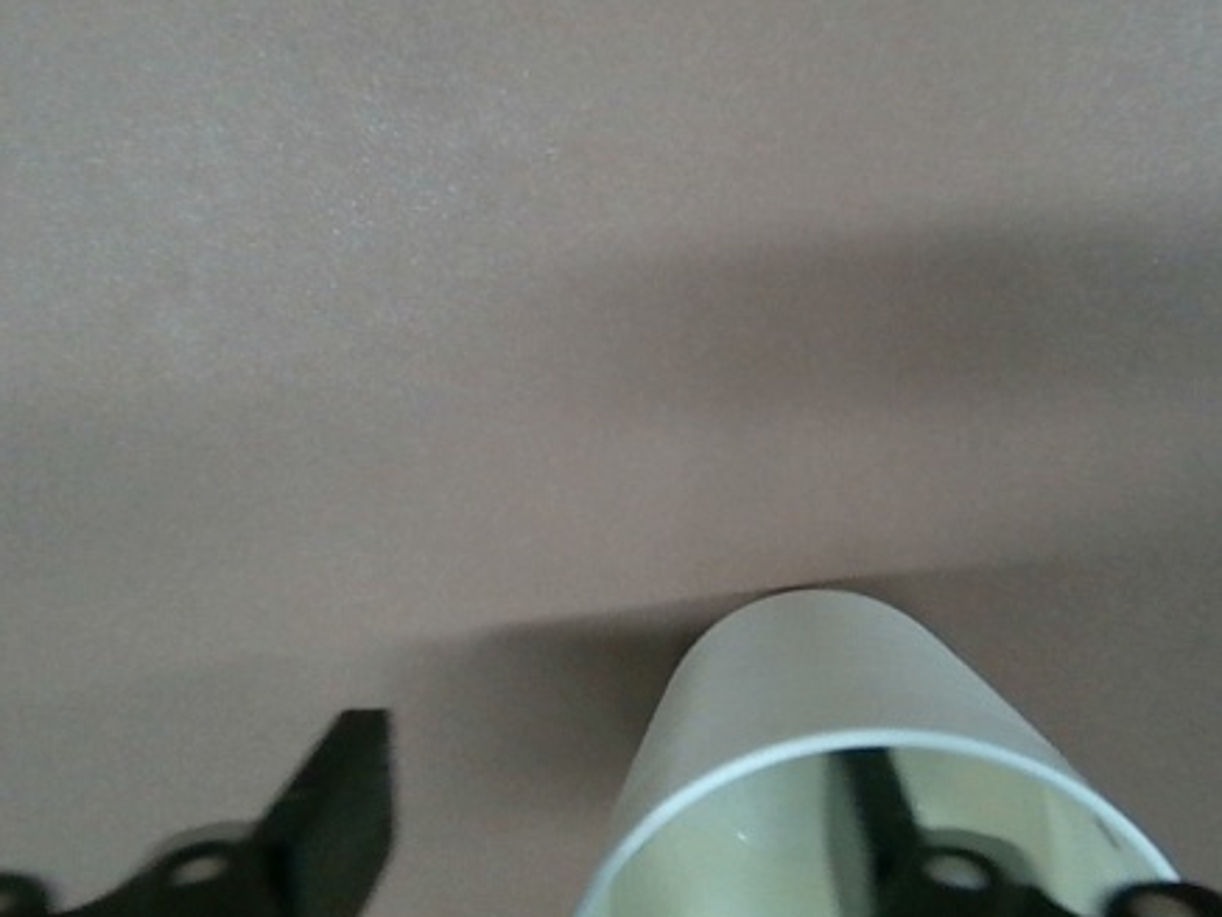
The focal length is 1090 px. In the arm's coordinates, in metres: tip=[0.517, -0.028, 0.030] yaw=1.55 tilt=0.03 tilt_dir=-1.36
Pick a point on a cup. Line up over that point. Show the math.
Cup: at (820, 686)
Where the gripper would land: (606, 799)
Offset right in the image ≈ 0.029 m
Offset up in the image ≈ 0.026 m
Image right, in the arm's axes = (cos(yaw), sin(yaw)) = (cos(1.55), sin(1.55)) = (0.021, 1.000)
Image up, in the arm's axes = (-sin(yaw), cos(yaw)) = (-1.000, 0.021)
Move = offset right * image right + offset up * image up = 0.029 * (0.021, 1.000) + 0.026 * (-1.000, 0.021) = (-0.025, 0.030) m
New position = tip + move = (0.517, -0.028) + (-0.025, 0.030) = (0.492, 0.002) m
Length of the move = sqrt((-0.025)^2 + 0.030^2) = 0.039 m
Lined up before moving (within 0.02 m)? 0.039 >= 0.02, so no
